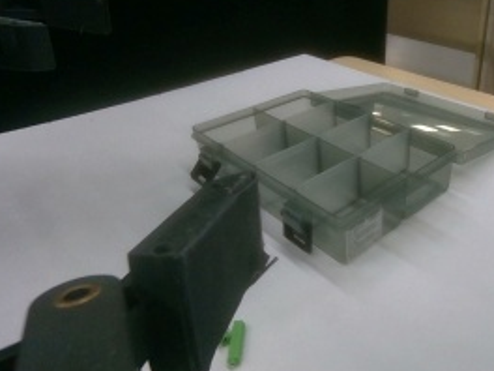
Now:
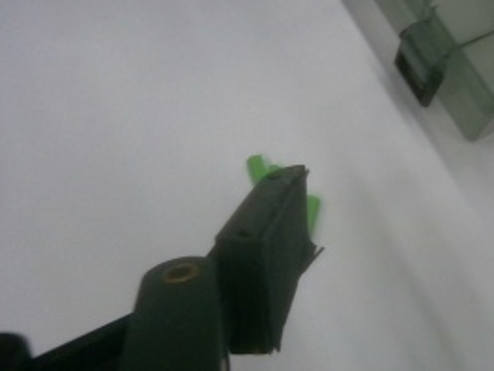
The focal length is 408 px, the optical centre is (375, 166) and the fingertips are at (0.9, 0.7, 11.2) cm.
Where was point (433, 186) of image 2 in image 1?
[327, 296]
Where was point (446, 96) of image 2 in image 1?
[319, 239]
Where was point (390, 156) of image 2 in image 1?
[292, 287]
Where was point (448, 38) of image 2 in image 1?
[305, 199]
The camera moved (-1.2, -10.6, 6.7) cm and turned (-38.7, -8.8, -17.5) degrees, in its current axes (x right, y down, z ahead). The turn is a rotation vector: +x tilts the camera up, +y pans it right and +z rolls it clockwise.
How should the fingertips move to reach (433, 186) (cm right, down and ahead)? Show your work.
In image 1: (327, 296)
Lens distortion: small
Corrected for the turn = (327, 296) rotated by (38.7, 8.8, 17.5) degrees = (398, 2)
Shift in y = 2 - 186 = -184 px
Pixels from centre = 2 - 166 = -164 px
Depth = (focal length · move down - pixels from centre · move ahead) / shift = (408 · (-10.6) - (-164) · 6.7) / (-184) = (-4324.8 - (-1098.8)) / (-184) = -3226 / (-184) = 17.5 cm
Right of the camera = (x - centre x) · depth / focal length = (433 - 375) · 17.5 / 408 = 2.5 cm
Down from the camera = (y - centre y) · depth / focal length = (186 - 166) · 17.5 / 408 = 0.9 cm
Offset = (right, down, depth) - fingertips = (2.5, 0.9, 17.5) - (0.9, 0.7, 11.2) = (1.6, 0.2, 6.3) cm
Between the fingers? no
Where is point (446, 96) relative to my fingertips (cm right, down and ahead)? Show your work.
In image 1: (319, 239)
Lens distortion: small
Corrected for the turn = (319, 239) rotated by (38.7, 8.8, 17.5) degrees = (406, -65)
Shift in y = -65 - 96 = -161 px
Pixels from centre = -65 - 166 = -231 px
Depth = (focal length · move down - pixels from centre · move ahead) / shift = (408 · (-10.6) - (-231) · 6.7) / (-161) = (-4324.8 - (-1547.7)) / (-161) = -2777.1 / (-161) = 17.2 cm
Right of the camera = (x - centre x) · depth / focal length = (446 - 375) · 17.2 / 408 = 3.0 cm
Down from the camera = (y - centre y) · depth / focal length = (96 - 166) · 17.2 / 408 = -3.0 cm
Offset = (right, down, depth) - fingertips = (3.0, -3.0, 17.2) - (0.9, 0.7, 11.2) = (2.1, -3.7, 6.0) cm
Between the fingers? no
